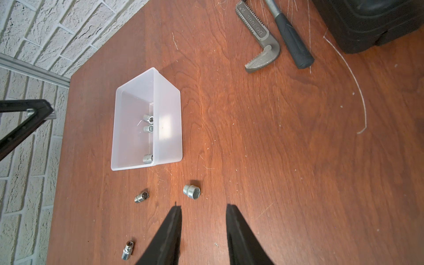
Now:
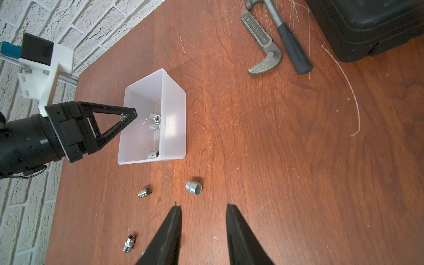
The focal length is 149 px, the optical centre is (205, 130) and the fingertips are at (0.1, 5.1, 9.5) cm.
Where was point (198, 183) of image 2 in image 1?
[196, 186]
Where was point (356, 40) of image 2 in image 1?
[363, 29]
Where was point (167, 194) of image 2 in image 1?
[164, 199]
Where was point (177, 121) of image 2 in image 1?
[172, 122]
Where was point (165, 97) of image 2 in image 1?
[157, 98]
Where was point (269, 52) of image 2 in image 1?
[266, 46]
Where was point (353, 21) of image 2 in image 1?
[359, 7]
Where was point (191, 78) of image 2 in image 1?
[185, 76]
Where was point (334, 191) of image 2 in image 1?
[340, 193]
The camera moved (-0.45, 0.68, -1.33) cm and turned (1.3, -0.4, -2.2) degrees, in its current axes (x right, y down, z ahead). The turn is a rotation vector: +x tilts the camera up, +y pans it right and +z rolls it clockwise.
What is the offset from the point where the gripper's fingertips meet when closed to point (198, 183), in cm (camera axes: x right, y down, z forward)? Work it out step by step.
Same point in image 1: (196, 186)
Lens distortion: small
With the camera's turn undone = (196, 186) rotated by (-1.3, 0.4, 2.2) degrees = (195, 189)
Parallax in y = 189 - 183 = 6 px, too small to triangulate
Estimated depth ~ 24.4 cm
Right of the camera ~ -1.1 cm
Down from the camera ~ 8.1 cm
From the fingertips = (right, down, depth) - fingertips = (-1.1, 8.1, 24.4) - (0.1, 5.1, 9.5) = (-1.2, 3.0, 14.9) cm
Would the fingertips close on that exact spot? no
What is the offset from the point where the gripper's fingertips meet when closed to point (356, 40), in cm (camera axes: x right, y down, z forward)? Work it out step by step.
Same point in image 1: (363, 29)
Lens distortion: small
With the camera's turn undone = (363, 29) rotated by (-1.3, 0.4, 2.2) degrees = (367, 39)
Parallax in x = 367 - 356 = 11 px
Pixels from centre = 367 - 205 = 162 px
Depth = (focal length * move right - pixels from centre * move ahead) / parallax = (149 * (-0.45) - 162 * (-1.33)) / 11 = (-67.05 - (-215.46)) / 11 = 148.41 / 11 = 13.5 cm
Right of the camera ~ 13.8 cm
Down from the camera ~ -7.6 cm
From the fingertips = (right, down, depth) - fingertips = (13.8, -7.6, 13.5) - (0.1, 5.1, 9.5) = (13.7, -12.7, 4.0) cm
Would the fingertips close on that exact spot? no
